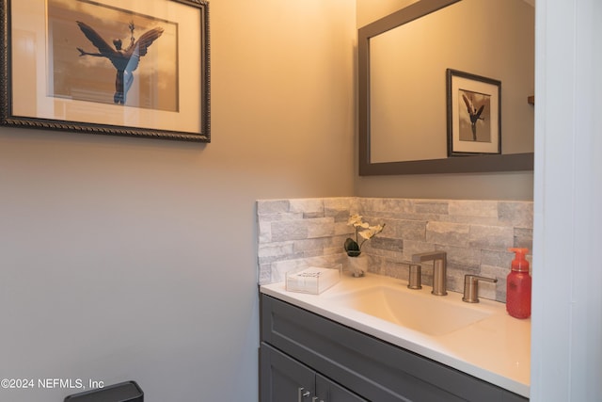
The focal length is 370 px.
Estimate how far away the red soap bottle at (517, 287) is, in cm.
118.8
